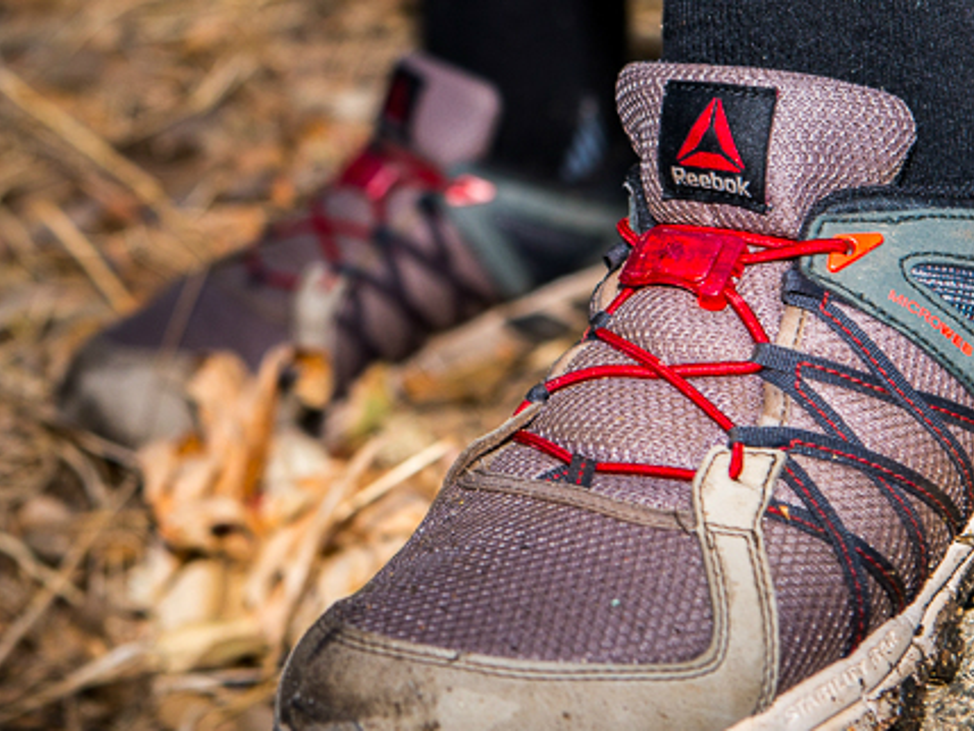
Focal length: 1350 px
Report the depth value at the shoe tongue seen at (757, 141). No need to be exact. Approximately 331 millimeters
